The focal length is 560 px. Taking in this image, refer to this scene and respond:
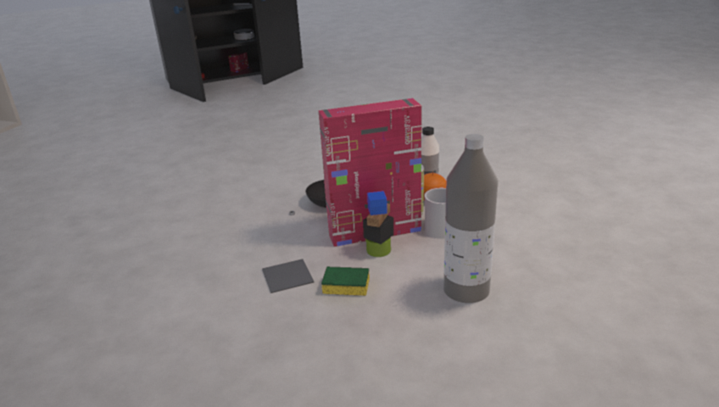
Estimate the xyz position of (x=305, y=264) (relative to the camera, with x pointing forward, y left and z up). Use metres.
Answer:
(1.180, 0.113, -0.127)

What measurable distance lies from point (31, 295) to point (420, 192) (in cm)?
82.2

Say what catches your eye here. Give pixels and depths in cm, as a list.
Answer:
- block [379, 231]: 115.2 cm
- tile [287, 275]: 114.0 cm
- cube [376, 203]: 113.5 cm
- sponge [345, 281]: 107.3 cm

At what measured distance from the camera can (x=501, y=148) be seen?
1.661 metres

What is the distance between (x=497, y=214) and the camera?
1325 mm

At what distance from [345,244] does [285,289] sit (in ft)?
0.632

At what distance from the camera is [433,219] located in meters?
1.224

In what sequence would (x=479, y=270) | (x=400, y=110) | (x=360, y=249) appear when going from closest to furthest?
(x=479, y=270)
(x=400, y=110)
(x=360, y=249)

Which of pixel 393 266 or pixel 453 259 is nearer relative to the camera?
pixel 453 259

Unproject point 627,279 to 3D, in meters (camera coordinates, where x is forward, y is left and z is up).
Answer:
(1.081, -0.514, -0.146)

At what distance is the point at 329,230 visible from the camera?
4.121ft

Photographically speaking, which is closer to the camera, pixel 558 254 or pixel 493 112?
pixel 558 254

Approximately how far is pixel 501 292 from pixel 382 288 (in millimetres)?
225

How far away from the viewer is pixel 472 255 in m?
0.991

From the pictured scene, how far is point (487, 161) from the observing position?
3.090 ft

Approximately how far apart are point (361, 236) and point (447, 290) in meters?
0.257

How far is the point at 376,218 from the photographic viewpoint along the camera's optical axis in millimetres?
1136

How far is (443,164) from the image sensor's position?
158.6 cm
